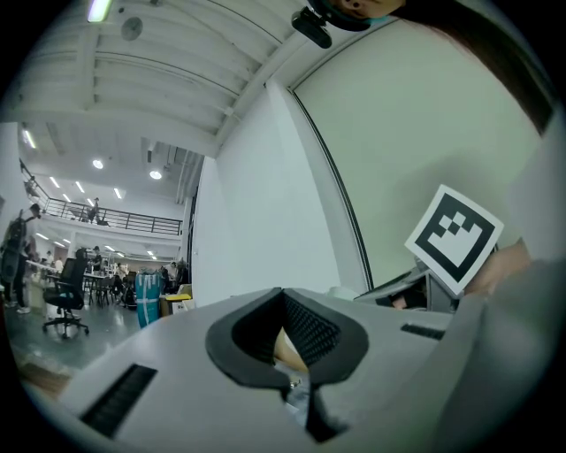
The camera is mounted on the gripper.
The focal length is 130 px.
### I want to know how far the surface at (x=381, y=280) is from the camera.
37.7 cm

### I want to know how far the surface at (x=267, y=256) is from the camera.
54.3 cm

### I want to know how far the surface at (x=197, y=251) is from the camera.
172.3 cm

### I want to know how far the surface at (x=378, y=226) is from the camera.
42.3 cm

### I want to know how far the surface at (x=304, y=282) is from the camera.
37.0 cm

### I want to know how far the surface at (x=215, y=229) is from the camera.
117.9 cm

